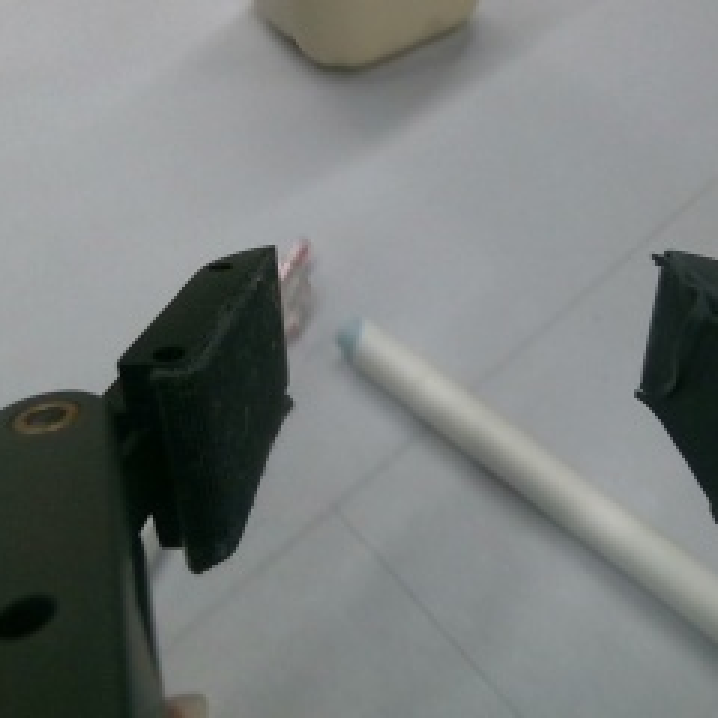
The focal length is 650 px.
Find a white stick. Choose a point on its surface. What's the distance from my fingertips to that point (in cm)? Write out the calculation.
Where the fingertips would meet: at (453, 331), depth ≈ 10.8 cm
White stick: at (569, 498), depth ≈ 15.7 cm
Forward = object depth - fingertip depth = 15.7 - 10.8 = 4.9 cm
Right of the fingertips ≈ 3.0 cm
Down from the fingertips ≈ 3.8 cm
Distance = √(forward² + right² + down²) = √(4.9² + 3.0² + 3.8²) = 6.9 cm
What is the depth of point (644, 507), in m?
0.16
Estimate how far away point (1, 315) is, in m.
0.20
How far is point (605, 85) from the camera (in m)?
0.25
